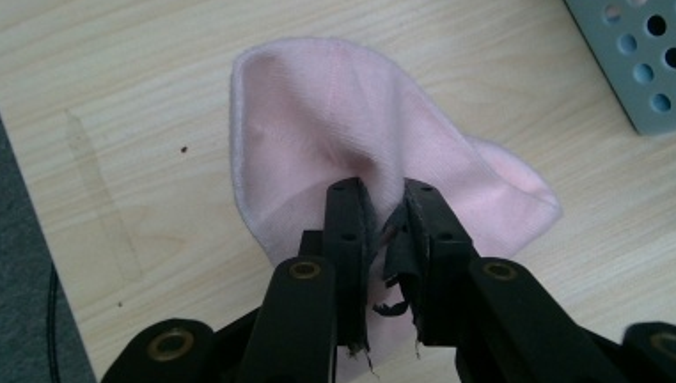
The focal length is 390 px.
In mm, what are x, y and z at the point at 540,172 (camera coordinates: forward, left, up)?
(188, -100, 9)

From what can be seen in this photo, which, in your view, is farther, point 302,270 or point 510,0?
point 510,0

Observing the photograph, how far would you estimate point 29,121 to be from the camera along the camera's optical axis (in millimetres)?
189

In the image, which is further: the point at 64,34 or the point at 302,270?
the point at 64,34

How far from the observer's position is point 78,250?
0.605ft

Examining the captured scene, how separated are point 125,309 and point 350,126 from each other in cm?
15.0

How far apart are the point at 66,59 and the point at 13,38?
0.03 meters

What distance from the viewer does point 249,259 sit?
18.4 cm

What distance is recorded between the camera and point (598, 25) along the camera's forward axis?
0.588 ft

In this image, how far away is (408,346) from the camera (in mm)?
181

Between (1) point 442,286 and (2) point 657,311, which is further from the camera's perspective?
(2) point 657,311

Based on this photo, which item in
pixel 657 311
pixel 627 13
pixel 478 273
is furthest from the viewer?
pixel 657 311

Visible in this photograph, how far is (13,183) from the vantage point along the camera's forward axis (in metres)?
0.83

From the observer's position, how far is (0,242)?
823mm

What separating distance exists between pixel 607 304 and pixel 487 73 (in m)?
0.13

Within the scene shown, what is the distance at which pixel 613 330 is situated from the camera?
0.597 feet

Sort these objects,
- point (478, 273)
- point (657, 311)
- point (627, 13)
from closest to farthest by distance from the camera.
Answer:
point (478, 273) < point (627, 13) < point (657, 311)

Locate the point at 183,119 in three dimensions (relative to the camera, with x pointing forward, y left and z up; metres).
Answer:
(0.189, 0.075, 0.035)

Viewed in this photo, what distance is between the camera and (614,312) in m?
0.18

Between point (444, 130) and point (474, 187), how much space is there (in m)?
0.02

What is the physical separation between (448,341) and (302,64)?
0.242 ft

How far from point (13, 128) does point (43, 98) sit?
20 mm

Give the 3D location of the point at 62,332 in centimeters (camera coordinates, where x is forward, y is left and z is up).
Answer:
(81.4, 57.7, -29.6)
